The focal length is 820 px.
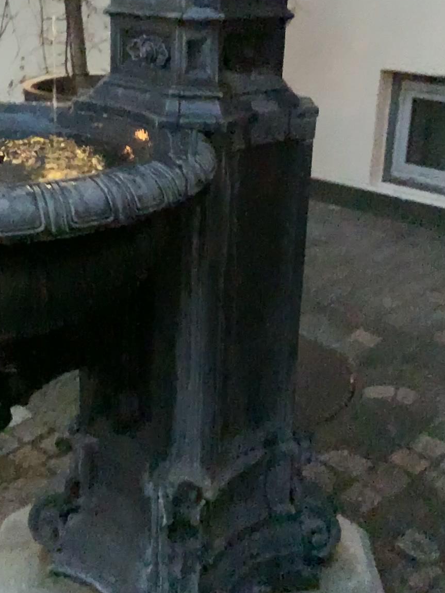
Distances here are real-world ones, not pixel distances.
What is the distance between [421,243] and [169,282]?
256cm

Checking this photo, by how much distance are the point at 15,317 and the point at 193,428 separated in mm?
539

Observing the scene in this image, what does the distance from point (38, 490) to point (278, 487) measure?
605mm

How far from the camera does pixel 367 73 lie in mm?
3909

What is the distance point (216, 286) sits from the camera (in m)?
1.39

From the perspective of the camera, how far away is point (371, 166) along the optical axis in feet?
13.3

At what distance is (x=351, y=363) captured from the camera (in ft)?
8.70

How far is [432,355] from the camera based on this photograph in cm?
271

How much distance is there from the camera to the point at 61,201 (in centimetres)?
90

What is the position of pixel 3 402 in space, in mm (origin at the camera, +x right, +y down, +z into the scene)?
(-330, 159, 1242)

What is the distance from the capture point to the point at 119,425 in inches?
60.6

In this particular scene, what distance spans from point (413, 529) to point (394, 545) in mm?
74

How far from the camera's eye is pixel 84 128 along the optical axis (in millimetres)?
1312

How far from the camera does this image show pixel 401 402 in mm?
2452

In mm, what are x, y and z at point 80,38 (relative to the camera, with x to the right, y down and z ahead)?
(-437, -796, 2468)

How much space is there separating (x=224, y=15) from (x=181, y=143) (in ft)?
0.84

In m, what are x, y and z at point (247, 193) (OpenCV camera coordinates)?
(0.04, -0.17, 1.37)

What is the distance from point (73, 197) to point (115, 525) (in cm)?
89
